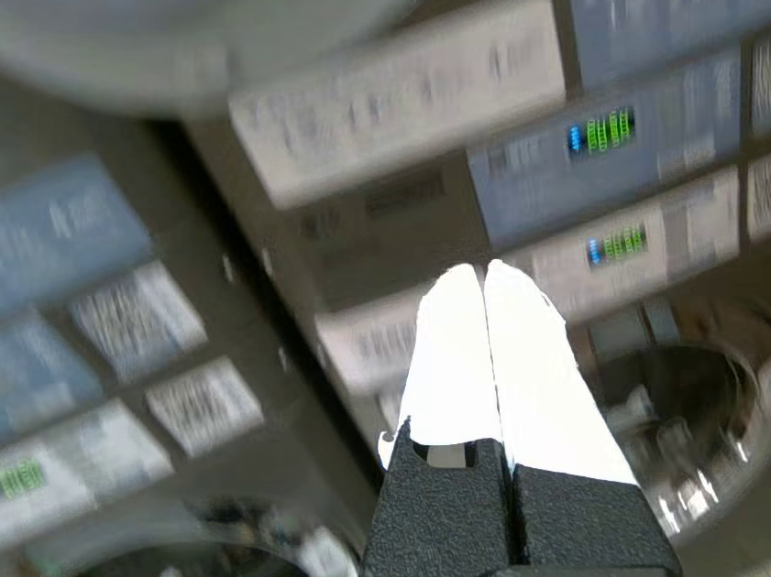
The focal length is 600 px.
Operator: Wider than 1.7 in? I mean the QR sticker at pixel (204, 405). Answer yes or no.
Robot: yes
